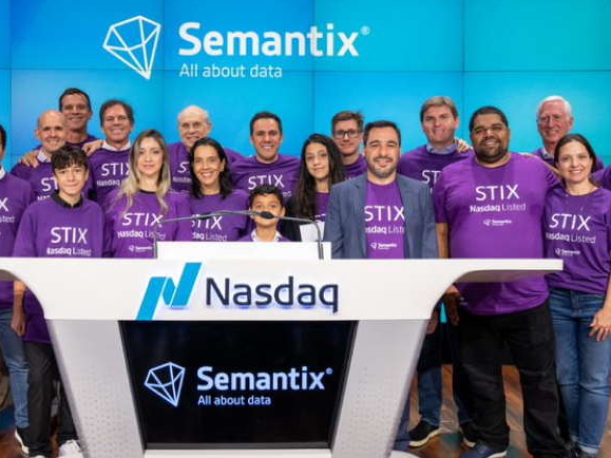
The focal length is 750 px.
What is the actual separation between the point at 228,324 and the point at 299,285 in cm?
22

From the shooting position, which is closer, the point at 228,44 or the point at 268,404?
the point at 268,404

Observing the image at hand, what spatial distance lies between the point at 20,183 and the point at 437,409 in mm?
2547

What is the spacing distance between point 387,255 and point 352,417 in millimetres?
1521

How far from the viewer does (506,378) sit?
5.67 meters

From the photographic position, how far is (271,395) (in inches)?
79.1

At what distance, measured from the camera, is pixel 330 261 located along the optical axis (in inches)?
75.0

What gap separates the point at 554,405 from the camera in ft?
11.7

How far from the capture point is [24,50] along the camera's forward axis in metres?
5.54

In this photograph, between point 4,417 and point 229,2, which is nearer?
point 4,417

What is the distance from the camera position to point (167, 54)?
18.7ft

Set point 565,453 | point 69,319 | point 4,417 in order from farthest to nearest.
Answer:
point 4,417
point 565,453
point 69,319

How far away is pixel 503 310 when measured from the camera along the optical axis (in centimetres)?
350

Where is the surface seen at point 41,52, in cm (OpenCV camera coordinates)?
(-202, -135, 557)

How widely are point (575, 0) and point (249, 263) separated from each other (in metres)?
4.93

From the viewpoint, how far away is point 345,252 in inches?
137

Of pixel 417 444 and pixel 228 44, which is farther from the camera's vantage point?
pixel 228 44

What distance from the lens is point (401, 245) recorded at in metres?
3.47

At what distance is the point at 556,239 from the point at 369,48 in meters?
2.82

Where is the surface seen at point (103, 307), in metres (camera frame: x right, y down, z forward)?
(-0.51, 0.20, 1.86)

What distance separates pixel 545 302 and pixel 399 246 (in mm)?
721

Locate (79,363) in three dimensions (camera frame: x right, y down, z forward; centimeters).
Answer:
(-58, 35, 190)

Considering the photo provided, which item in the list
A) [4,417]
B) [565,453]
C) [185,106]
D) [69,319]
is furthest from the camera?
[185,106]
